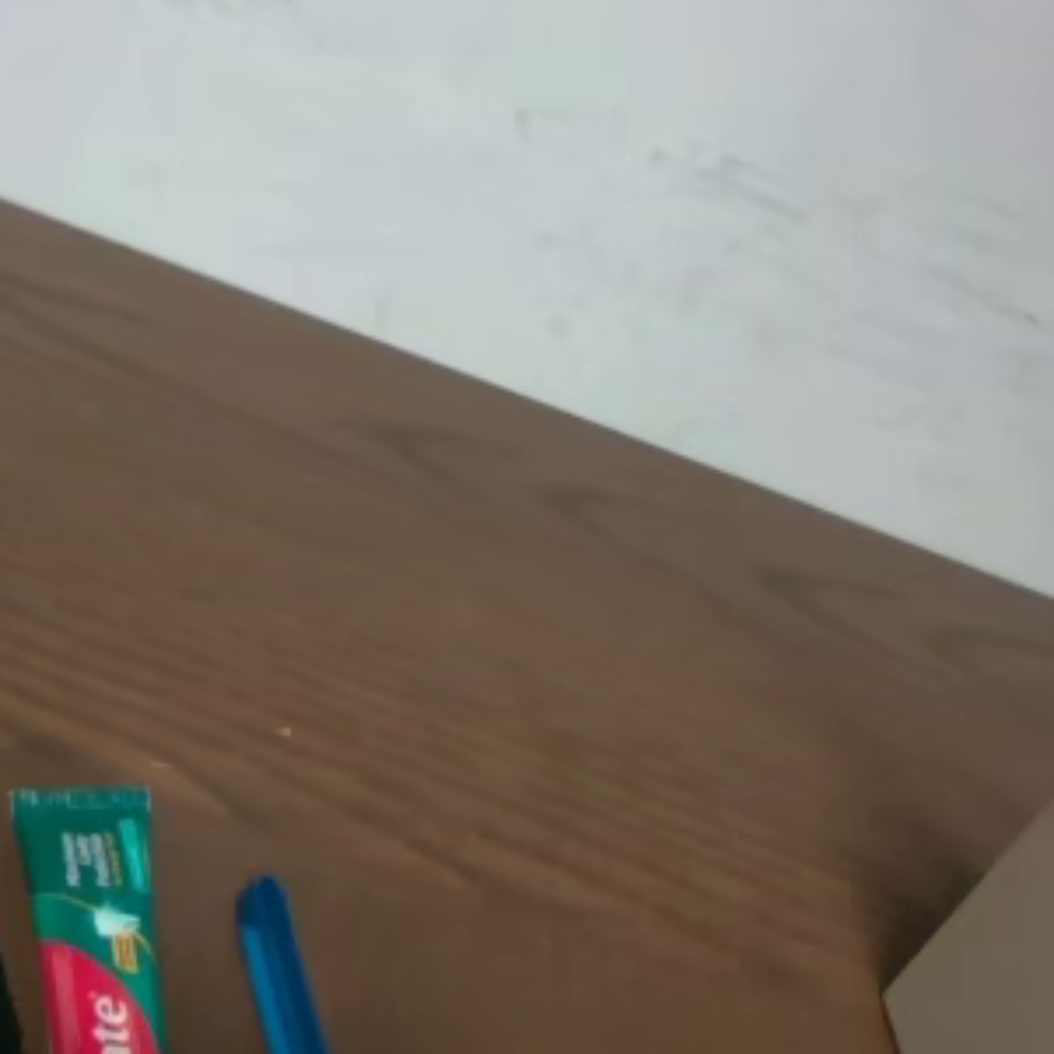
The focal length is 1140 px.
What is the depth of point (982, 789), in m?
0.471
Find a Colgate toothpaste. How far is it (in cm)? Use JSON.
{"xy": [82, 828], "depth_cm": 27.1}
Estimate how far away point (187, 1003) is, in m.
0.263
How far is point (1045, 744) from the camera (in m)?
0.527
